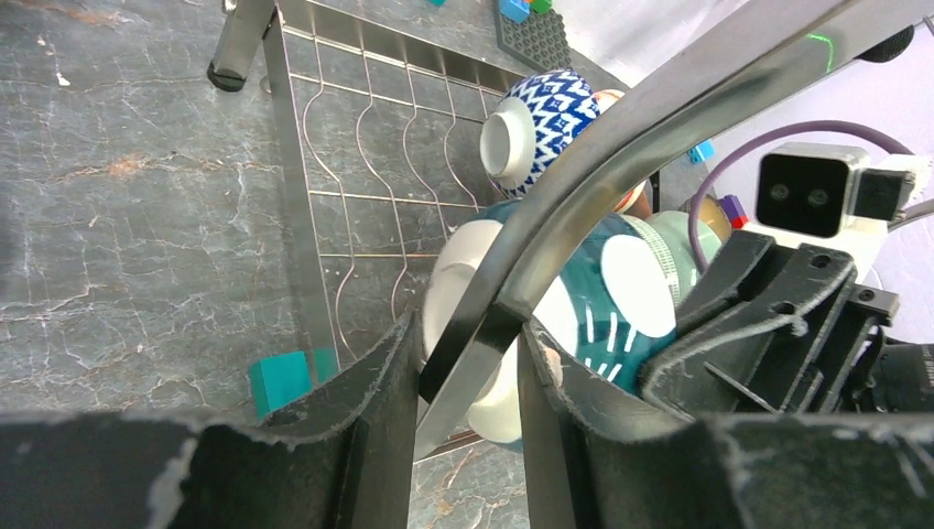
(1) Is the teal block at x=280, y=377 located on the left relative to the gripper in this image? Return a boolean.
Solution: True
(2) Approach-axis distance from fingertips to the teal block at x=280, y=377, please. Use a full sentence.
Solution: The forward offset of the teal block at x=280, y=377 from the gripper's fingertips along the approach axis is 1.5 in.
